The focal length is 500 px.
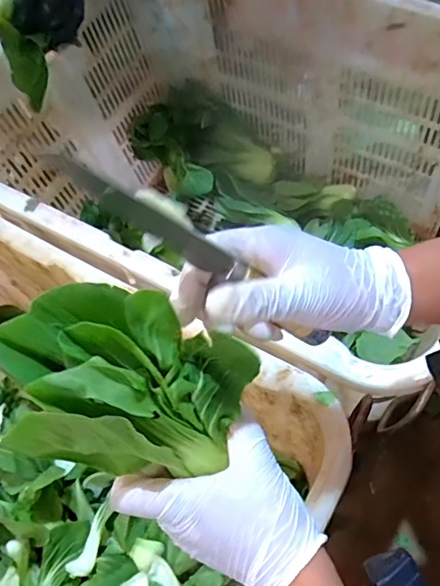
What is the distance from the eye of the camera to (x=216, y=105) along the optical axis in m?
0.936

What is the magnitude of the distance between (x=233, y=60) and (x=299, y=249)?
2.164 ft

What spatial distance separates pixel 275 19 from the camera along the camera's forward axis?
0.730m

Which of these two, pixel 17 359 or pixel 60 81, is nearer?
pixel 17 359

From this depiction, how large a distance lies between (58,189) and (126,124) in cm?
17.8

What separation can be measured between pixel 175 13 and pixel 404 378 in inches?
26.94

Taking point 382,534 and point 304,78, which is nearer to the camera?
point 382,534

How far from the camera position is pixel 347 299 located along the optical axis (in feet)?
0.883

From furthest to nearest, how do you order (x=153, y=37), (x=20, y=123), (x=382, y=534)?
(x=153, y=37)
(x=20, y=123)
(x=382, y=534)

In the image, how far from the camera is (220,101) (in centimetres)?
92.6

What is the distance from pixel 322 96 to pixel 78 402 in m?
0.697

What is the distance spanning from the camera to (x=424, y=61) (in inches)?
25.41

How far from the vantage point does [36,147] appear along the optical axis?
30.85 inches

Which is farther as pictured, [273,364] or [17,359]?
[273,364]

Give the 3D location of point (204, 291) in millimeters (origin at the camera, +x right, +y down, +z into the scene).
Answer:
(-8, 1, 301)

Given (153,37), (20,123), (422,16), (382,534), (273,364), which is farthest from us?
(153,37)

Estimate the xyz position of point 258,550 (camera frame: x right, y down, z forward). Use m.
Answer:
(0.021, 0.143, 0.263)

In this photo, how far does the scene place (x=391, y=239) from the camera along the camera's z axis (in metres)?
0.769

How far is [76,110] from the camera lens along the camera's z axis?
2.674 feet

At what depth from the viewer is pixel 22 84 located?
23.79 inches

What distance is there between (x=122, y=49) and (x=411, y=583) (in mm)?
857

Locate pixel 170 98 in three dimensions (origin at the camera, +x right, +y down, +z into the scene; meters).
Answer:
(-0.081, -0.333, 0.931)

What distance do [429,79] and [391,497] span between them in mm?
574
